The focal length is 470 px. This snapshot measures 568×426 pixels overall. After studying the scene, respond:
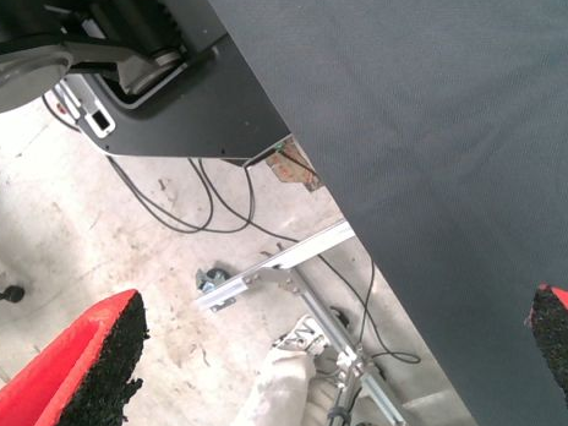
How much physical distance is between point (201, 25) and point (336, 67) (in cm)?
74.8

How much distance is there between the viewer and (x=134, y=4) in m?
0.84

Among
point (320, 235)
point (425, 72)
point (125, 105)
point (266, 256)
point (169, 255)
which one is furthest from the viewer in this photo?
point (169, 255)

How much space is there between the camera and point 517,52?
0.658ft

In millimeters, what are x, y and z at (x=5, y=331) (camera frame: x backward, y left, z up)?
(-2161, 1249, -529)

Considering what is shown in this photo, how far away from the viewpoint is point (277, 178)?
4.425 ft

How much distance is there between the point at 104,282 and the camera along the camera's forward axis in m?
1.80

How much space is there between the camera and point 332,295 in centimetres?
143.5

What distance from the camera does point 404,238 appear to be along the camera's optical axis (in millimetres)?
252

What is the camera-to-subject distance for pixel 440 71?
8.41 inches

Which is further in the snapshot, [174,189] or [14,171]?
[14,171]

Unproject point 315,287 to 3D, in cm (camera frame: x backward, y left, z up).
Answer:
(-143.3, -9.5, -22.1)

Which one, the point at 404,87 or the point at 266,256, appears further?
the point at 266,256

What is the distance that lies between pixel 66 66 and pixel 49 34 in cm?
4.3

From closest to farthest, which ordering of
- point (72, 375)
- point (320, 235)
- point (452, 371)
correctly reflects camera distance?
point (72, 375)
point (452, 371)
point (320, 235)

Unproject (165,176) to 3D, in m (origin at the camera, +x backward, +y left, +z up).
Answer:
(-1.489, 0.369, 0.114)

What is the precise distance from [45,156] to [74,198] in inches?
6.80

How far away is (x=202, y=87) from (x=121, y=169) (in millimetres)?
726

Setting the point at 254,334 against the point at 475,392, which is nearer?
the point at 475,392

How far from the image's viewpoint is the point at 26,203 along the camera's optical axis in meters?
1.77

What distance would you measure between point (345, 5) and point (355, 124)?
57 mm

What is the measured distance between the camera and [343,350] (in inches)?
53.14

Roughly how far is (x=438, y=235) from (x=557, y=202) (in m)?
0.06
